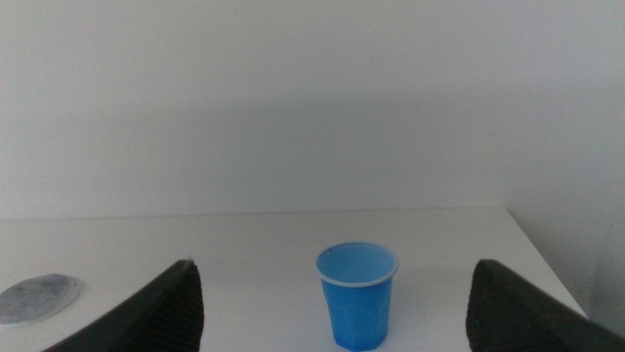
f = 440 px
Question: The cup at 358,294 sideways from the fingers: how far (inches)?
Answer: From here, 1.2 inches right.

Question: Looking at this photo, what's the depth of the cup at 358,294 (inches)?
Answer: It's roughly 13.8 inches from the lens.

